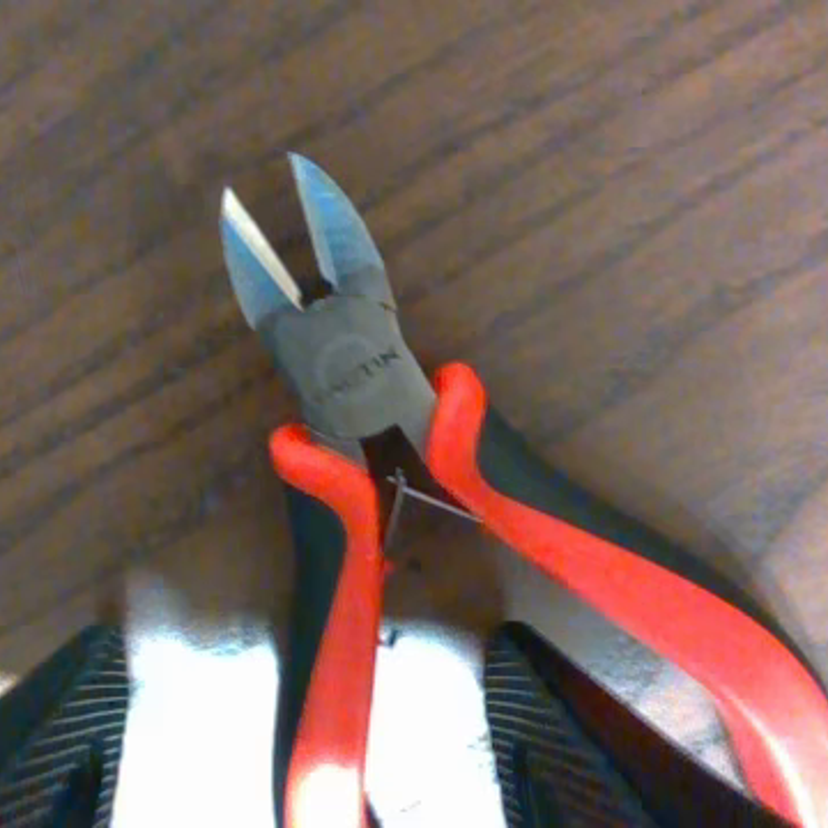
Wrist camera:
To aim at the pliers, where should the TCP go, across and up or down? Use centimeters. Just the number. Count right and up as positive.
[1, 3]

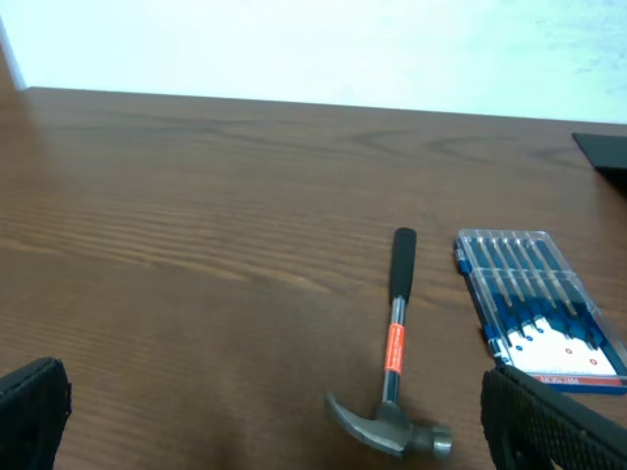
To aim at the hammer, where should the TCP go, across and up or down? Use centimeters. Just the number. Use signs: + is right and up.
[6, -11]

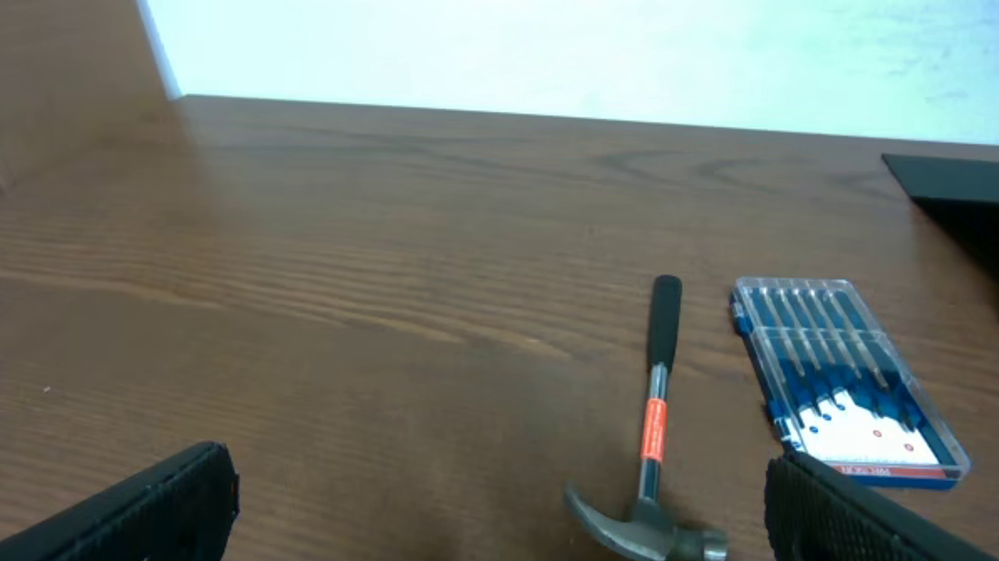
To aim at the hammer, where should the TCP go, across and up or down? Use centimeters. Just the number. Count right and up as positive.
[6, -11]

